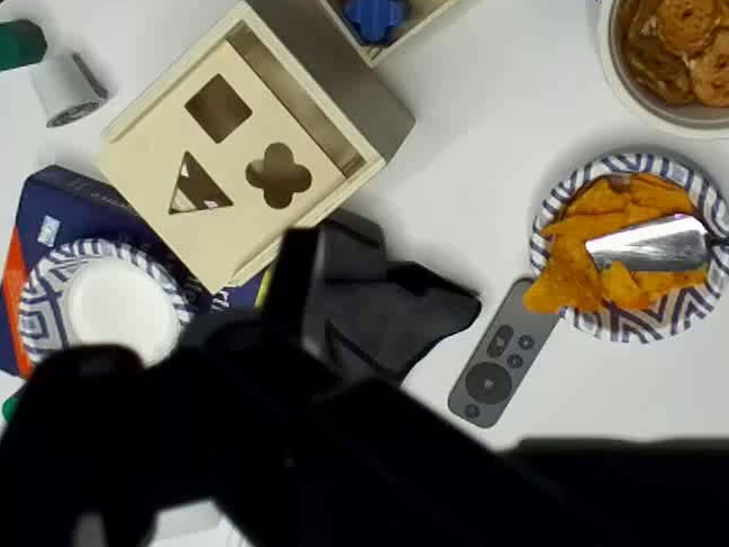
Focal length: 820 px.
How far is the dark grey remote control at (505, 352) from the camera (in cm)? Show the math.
Physical span ≈ 4.6 cm
Edges: (481, 339), (529, 366)
Span in the image = √((529 - 481)² + (366 - 339)²) = 55 px
Distance from the camera = focal length · physical span / span in the image = 820 · 4.6 / 55 = 68.6 cm
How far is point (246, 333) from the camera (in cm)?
11.5
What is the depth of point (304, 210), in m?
0.549
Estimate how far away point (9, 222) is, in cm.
74.4
